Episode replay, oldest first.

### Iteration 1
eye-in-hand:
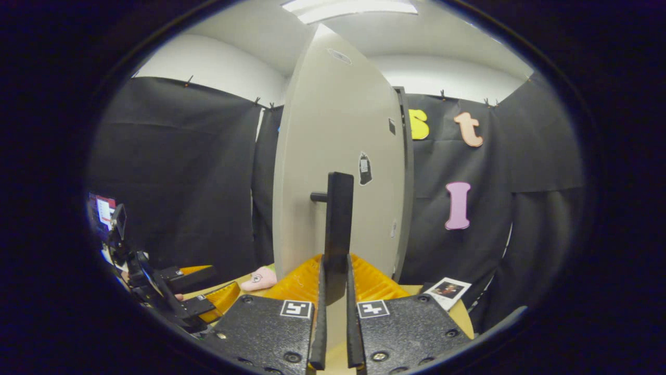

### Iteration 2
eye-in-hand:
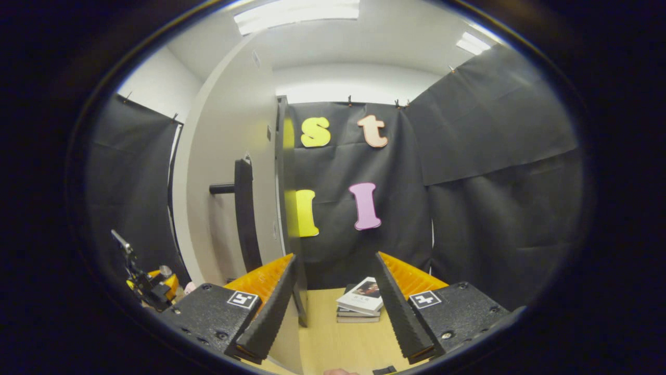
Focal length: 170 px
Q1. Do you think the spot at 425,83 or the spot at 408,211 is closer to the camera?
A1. the spot at 408,211

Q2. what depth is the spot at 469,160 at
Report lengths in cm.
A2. 63.5 centimeters

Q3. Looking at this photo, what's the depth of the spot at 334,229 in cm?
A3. 98.5 centimeters

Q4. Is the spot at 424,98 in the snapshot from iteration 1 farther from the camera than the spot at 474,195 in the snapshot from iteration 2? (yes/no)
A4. yes

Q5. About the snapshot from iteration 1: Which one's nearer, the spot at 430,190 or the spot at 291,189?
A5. the spot at 291,189

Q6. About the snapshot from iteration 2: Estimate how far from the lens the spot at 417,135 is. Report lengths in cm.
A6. 102.9 centimeters

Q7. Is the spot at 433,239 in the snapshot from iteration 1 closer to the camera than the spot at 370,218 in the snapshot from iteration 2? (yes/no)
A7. yes

